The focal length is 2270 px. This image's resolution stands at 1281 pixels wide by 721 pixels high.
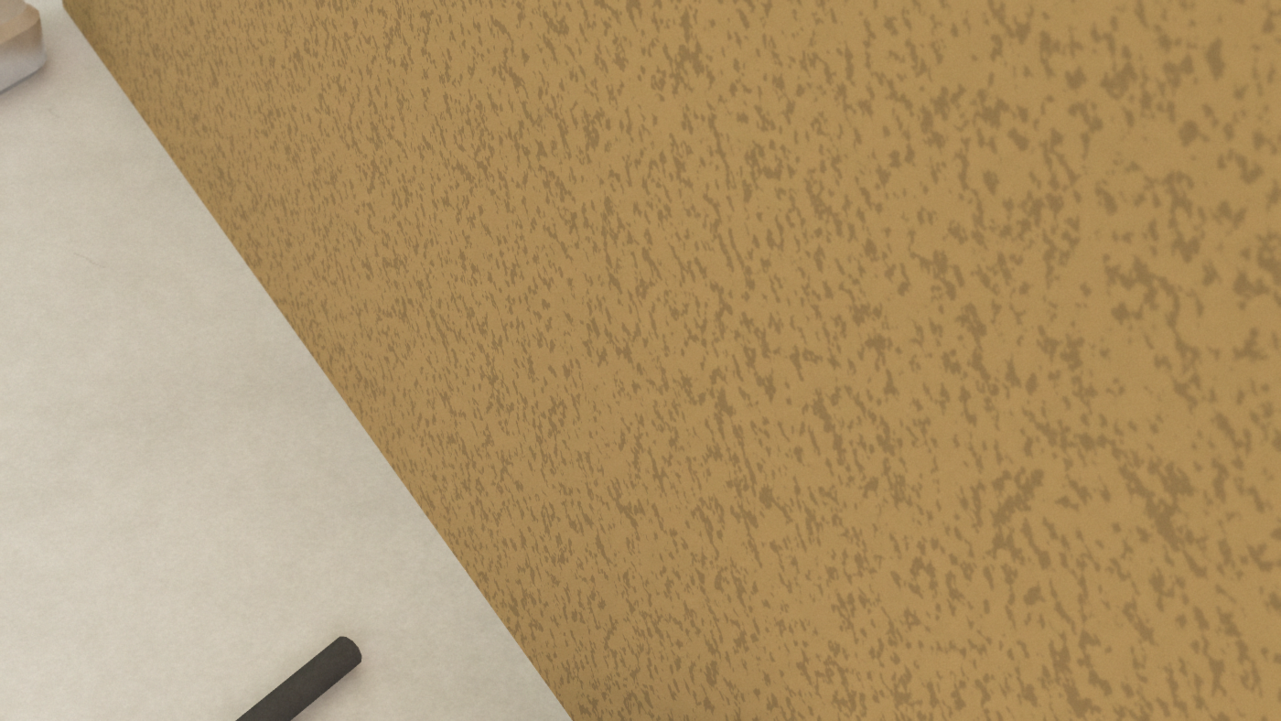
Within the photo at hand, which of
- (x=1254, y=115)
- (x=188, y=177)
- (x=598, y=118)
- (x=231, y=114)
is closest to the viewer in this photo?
(x=1254, y=115)

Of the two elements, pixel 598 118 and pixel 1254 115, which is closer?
pixel 1254 115

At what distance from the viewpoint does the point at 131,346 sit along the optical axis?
32.5 centimetres

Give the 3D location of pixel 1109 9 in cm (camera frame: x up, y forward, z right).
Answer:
(2.0, 13.1, 2.7)

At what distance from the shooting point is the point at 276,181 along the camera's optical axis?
0.314 meters

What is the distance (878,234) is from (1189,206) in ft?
0.120

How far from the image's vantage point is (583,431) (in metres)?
0.228

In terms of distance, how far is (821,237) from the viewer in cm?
17.1

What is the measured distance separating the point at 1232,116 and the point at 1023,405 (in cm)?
3.2

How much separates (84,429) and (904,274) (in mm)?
175

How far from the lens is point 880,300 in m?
0.165

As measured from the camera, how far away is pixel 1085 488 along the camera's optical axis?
14.6cm

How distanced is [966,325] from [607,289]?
6.4cm

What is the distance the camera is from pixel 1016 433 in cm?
15.2

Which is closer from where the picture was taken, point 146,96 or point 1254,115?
point 1254,115

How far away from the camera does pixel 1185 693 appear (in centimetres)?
14.2

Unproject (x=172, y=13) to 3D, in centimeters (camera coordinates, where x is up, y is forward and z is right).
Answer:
(5.3, 34.5, -7.1)

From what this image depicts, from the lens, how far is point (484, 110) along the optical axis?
9.07 inches

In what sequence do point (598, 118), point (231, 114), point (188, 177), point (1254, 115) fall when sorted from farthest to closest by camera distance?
point (188, 177), point (231, 114), point (598, 118), point (1254, 115)

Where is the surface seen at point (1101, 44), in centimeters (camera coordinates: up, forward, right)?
(1.8, 13.2, 2.7)

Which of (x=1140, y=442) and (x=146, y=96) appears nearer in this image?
(x=1140, y=442)

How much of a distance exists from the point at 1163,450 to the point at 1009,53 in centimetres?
2.6
